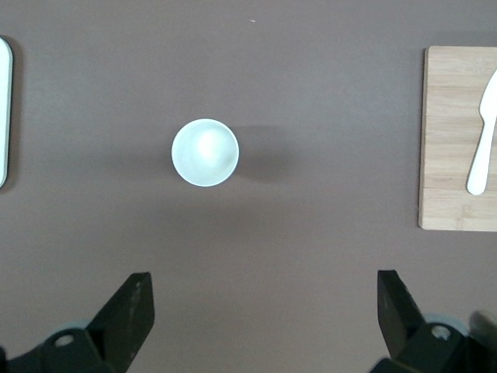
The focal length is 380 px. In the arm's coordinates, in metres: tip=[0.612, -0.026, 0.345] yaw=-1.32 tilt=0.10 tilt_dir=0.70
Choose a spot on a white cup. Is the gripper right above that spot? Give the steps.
White cup: at (205, 149)
Where the gripper would land: (290, 176)
Error right in the image ≈ -0.113 m
Error up in the image ≈ 0.038 m
Image right, in the arm's axes = (cos(yaw), sin(yaw)) = (cos(-1.32), sin(-1.32)) = (0.248, -0.969)
Image up, in the arm's axes = (-sin(yaw), cos(yaw)) = (0.969, 0.248)
Move = error right * image right + error up * image up = -0.113 * (0.248, -0.969) + 0.038 * (0.969, 0.248) = (0.009, 0.119) m
New position = tip + move = (0.612, -0.026) + (0.009, 0.119) = (0.621, 0.093) m
Length of the move = sqrt(0.009^2 + 0.119^2) = 0.119 m
Lined up (within 0.02 m)? 0.119 >= 0.02, so no
